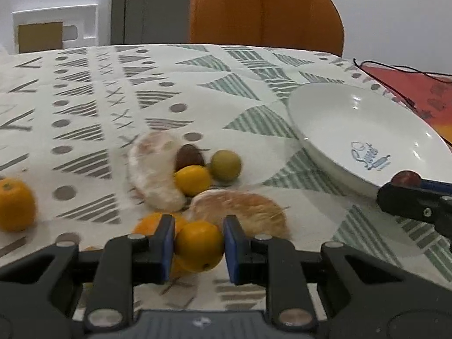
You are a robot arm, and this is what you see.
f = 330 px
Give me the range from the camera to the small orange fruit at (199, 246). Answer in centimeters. 13 centimeters
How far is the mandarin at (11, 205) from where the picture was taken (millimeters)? 191 millimeters
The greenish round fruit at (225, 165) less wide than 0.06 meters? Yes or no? yes
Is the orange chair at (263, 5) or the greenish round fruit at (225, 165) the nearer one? the greenish round fruit
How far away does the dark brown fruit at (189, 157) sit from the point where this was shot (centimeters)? 27 centimeters
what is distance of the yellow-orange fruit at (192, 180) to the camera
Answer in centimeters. 25 centimeters
